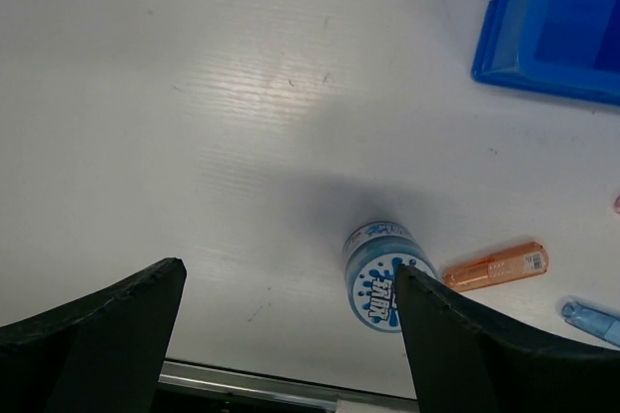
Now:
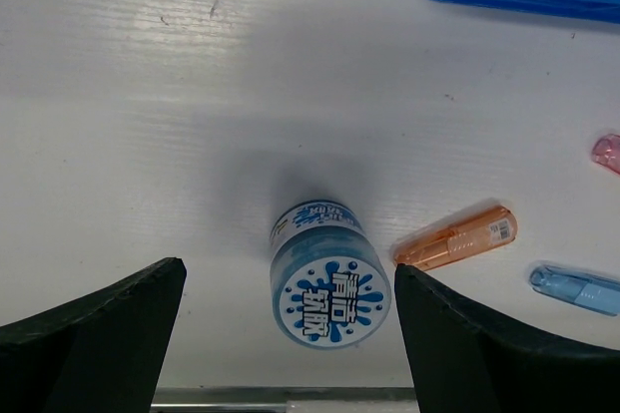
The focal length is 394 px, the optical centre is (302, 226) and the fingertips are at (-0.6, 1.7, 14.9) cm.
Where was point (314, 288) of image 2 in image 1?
[381, 277]
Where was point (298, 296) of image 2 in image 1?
[368, 283]
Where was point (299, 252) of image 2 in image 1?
[372, 249]
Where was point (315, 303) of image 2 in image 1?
[381, 290]
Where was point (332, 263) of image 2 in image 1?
[397, 259]
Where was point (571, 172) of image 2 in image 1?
[597, 219]
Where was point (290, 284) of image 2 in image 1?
[363, 272]
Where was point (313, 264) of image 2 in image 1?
[383, 258]
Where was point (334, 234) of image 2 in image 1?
[400, 240]
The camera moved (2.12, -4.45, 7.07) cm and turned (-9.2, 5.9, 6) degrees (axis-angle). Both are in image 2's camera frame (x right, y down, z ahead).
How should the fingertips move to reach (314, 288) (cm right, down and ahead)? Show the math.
Same point in image 1: (381, 277)
Lens distortion: small
Corrected for the turn = (381, 277) rotated by (9.2, -5.9, -6) degrees = (341, 207)
Disparity in y = 207 - 288 = -81 px
Pixels from centre = 207 - 226 = -19 px
Depth = (focal length * move down - pixels from centre * move ahead) / disparity = (394 * (-4.45) - (-19) * 7.07) / (-81) = (-1753.3 - (-134.33)) / (-81) = -1618.97 / (-81) = 20.0 cm
Right of the camera = (x - centre x) * depth / focal length = (314 - 302) * 20.0 / 394 = 0.6 cm
Down from the camera = (y - centre y) * depth / focal length = (288 - 226) * 20.0 / 394 = 3.1 cm
Offset = (right, down, depth) - fingertips = (0.6, 3.1, 20.0) - (-0.6, 1.7, 14.9) = (1.2, 1.4, 5.1) cm
If I closed now, would that point be between the fingertips? no
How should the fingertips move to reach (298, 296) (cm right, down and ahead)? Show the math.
Same point in image 1: (368, 283)
Lens distortion: small
Corrected for the turn = (368, 283) rotated by (9.2, -5.9, -6) degrees = (329, 214)
Disparity in y = 214 - 296 = -82 px
Pixels from centre = 214 - 226 = -12 px
Depth = (focal length * move down - pixels from centre * move ahead) / disparity = (394 * (-4.45) - (-12) * 7.07) / (-82) = (-1753.3 - (-84.84)) / (-82) = -1668.46 / (-82) = 20.3 cm
Right of the camera = (x - centre x) * depth / focal length = (298 - 302) * 20.3 / 394 = -0.2 cm
Down from the camera = (y - centre y) * depth / focal length = (296 - 226) * 20.3 / 394 = 3.6 cm
Offset = (right, down, depth) - fingertips = (-0.2, 3.6, 20.3) - (-0.6, 1.7, 14.9) = (0.4, 1.9, 5.4) cm
If I closed now, would that point be between the fingertips? no
